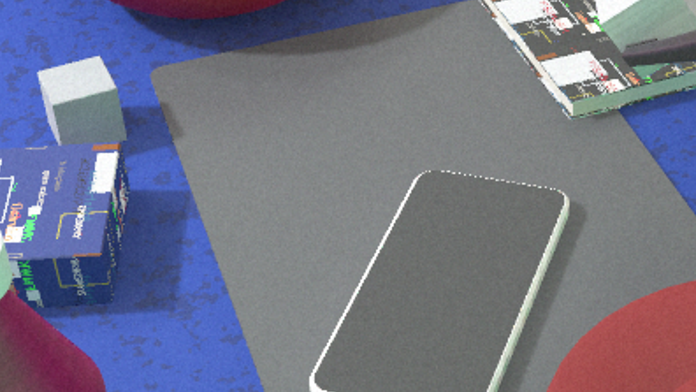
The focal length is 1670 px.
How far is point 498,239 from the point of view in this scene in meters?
0.768

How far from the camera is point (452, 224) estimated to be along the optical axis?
0.779 m

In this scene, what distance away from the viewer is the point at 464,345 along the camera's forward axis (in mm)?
715

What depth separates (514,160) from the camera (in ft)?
2.713

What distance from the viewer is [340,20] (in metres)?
0.944

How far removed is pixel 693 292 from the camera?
2.356 feet

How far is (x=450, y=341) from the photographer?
0.717m
